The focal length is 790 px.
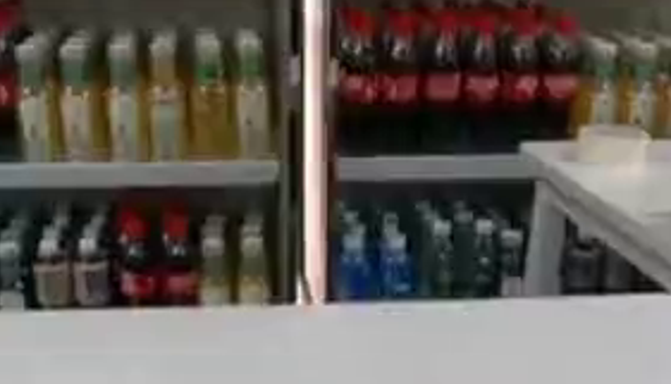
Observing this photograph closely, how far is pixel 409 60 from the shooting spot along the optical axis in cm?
138.9

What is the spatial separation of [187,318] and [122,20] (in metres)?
1.15

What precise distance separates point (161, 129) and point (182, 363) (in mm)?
845

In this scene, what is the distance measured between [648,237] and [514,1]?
2.942 ft

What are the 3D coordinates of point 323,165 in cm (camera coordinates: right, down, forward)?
(-2.1, -3.9, 126.9)

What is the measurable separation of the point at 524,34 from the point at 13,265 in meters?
0.98

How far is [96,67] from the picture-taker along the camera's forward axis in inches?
52.87

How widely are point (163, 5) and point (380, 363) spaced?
1.25 metres

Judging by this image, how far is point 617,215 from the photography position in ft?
3.13

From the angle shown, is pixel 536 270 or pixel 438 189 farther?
pixel 438 189

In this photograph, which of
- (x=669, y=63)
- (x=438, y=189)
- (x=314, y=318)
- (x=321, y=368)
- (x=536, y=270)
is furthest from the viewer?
(x=438, y=189)

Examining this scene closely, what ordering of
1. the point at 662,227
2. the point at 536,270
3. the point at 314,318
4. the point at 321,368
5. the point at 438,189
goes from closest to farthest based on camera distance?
the point at 321,368 → the point at 314,318 → the point at 662,227 → the point at 536,270 → the point at 438,189

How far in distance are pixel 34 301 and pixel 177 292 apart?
0.857ft

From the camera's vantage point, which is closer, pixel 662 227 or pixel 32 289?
pixel 662 227

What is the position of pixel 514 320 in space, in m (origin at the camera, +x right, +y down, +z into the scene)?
(0.143, 0.104, 0.635)

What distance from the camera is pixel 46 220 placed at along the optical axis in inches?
59.64

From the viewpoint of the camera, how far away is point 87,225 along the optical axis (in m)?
1.45

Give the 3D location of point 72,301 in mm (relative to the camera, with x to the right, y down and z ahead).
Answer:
(-471, 196, 1383)

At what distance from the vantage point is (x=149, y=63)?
1.36 m

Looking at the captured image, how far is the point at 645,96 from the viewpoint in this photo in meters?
1.45

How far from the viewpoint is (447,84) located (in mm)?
1397

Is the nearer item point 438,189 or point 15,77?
point 15,77

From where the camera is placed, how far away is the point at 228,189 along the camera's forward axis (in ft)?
5.15
